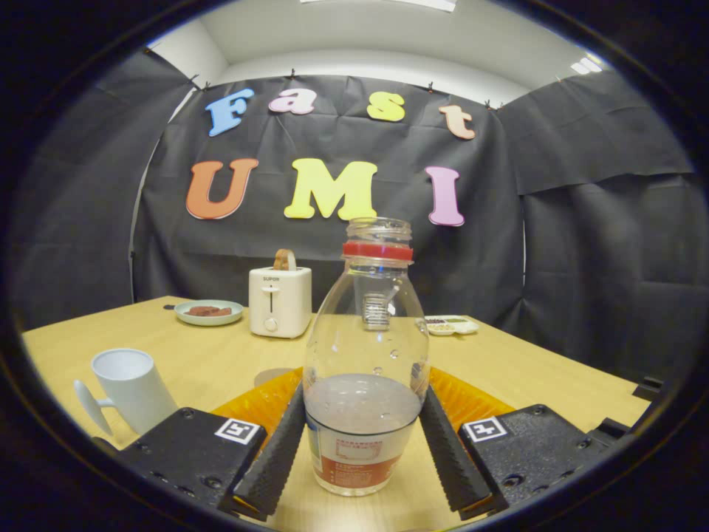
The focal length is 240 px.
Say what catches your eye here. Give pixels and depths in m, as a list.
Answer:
- wooden table (532,377): 0.269 m

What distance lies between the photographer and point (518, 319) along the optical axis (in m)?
0.883

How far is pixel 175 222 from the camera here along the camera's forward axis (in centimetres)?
77.2

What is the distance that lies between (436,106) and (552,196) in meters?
0.744

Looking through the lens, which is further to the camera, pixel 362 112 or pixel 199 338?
pixel 362 112

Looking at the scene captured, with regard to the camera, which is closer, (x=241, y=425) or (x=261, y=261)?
(x=241, y=425)

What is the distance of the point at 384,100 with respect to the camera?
2.945ft

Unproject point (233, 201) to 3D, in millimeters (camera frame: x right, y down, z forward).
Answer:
(-459, -283, 805)

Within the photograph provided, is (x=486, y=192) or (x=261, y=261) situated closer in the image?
(x=261, y=261)

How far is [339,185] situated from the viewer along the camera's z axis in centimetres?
84.4

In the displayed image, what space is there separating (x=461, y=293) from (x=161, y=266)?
1.212m

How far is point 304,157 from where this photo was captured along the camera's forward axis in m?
0.842

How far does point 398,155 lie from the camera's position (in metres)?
0.878

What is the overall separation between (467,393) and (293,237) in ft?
2.585

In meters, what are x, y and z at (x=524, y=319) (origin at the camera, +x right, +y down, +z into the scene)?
(0.765, 0.269, 0.869)

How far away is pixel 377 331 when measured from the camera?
9.2 cm

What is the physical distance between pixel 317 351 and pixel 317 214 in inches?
30.68

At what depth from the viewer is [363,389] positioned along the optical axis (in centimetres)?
8.6
